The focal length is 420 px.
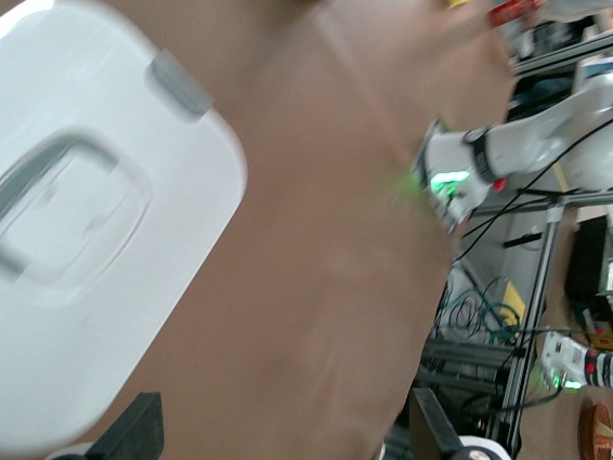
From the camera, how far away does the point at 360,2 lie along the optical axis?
864 mm

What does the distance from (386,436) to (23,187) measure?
769 millimetres

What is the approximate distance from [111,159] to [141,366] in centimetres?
27.7

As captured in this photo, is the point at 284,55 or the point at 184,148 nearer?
the point at 184,148

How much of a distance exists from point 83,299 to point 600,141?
32.11 inches

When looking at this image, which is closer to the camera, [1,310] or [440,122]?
[1,310]

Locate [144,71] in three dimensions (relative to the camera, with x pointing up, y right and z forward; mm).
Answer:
(143, -147, 385)

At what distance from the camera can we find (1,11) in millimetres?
445

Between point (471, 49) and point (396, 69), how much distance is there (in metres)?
0.43

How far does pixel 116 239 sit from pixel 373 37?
2.414ft

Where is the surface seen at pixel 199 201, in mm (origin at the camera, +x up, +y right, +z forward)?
(28, -106, 419)

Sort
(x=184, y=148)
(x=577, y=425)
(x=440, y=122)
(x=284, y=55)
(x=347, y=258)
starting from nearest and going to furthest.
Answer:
(x=184, y=148), (x=284, y=55), (x=347, y=258), (x=440, y=122), (x=577, y=425)

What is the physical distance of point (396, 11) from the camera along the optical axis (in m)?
0.96

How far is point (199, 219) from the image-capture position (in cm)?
41.8

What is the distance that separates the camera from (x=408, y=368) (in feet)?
2.92

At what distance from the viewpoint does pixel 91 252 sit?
1.138 ft

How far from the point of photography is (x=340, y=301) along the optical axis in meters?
0.76

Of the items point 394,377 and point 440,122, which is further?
point 440,122

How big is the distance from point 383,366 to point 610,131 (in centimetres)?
58.9

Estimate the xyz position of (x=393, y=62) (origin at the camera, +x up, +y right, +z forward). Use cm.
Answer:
(37.2, 19.4, 93.3)

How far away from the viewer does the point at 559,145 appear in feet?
2.66

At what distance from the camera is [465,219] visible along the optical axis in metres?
1.11

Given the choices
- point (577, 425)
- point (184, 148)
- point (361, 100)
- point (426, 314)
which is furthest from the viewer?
point (577, 425)
